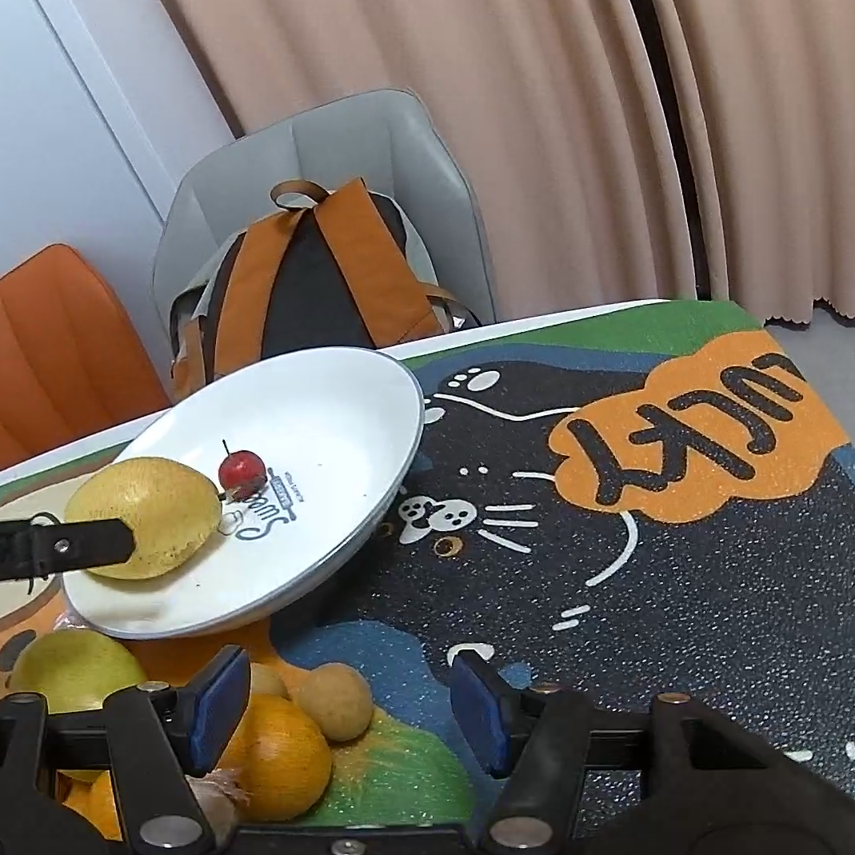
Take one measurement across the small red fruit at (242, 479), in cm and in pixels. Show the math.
Actual size: about 2.7 cm
Endpoints: (242, 450), (242, 500)
Apparent size = 500 - 450 = 50 px
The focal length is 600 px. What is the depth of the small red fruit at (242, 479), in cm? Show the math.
Distance from the camera = focal length * actual size / apparent size = 600 * 2.7 / 50 = 32.4 cm
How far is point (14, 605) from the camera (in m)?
0.369
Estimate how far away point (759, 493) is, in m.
0.206
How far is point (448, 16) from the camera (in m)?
0.935
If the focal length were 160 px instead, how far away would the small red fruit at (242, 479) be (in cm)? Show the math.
Distance from the camera = focal length * actual size / apparent size = 160 * 2.7 / 50 = 8.6 cm
